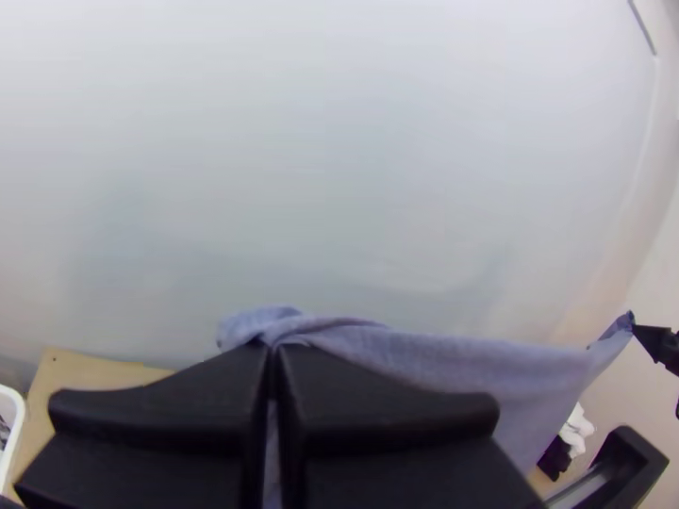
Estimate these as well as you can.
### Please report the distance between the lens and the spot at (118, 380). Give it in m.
approximately 0.435 m

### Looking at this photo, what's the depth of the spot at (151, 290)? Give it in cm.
approximately 42.6 cm

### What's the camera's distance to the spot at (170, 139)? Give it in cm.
approximately 33.1 cm

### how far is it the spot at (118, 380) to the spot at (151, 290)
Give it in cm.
approximately 19.1 cm

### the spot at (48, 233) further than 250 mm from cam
yep

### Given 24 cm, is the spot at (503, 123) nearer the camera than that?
nope

